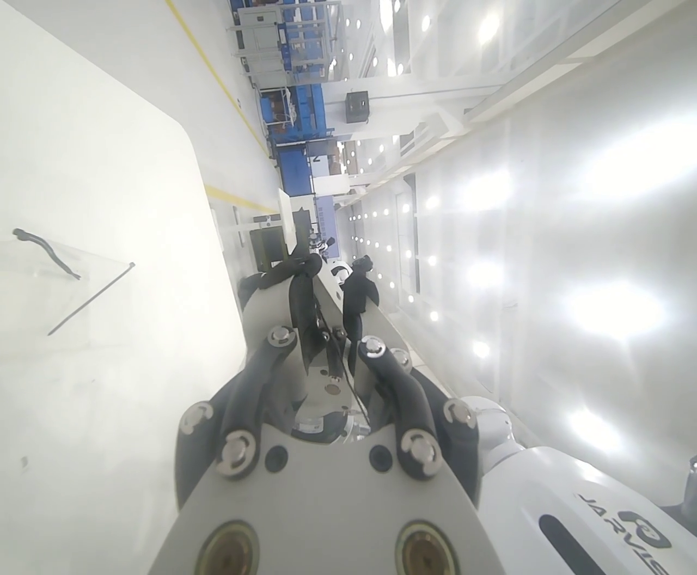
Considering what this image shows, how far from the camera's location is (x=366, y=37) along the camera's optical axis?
603.2 centimetres

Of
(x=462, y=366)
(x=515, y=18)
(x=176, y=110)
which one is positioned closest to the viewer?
(x=176, y=110)

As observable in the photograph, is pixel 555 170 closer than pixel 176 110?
No

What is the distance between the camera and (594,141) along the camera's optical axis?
435.3 centimetres

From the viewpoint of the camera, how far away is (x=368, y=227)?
8230mm

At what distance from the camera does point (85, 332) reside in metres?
0.257

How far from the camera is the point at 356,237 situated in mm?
8261

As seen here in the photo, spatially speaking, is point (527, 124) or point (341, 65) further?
point (341, 65)

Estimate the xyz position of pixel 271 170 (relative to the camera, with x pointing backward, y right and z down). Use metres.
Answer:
(-5.951, -1.565, -2.821)

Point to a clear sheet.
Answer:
[71, 306]

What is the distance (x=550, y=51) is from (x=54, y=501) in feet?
25.390

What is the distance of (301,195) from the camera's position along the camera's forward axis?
277.26 inches

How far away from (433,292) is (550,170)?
4174 mm

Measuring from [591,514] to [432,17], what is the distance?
28.694 feet

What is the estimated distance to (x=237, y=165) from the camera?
327.6 cm

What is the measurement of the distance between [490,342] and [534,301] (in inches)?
63.40

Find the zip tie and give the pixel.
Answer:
(343, 371)

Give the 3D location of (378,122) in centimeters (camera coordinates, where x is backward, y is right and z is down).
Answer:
(-653.0, 115.6, -438.2)

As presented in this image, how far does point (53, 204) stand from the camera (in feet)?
0.811
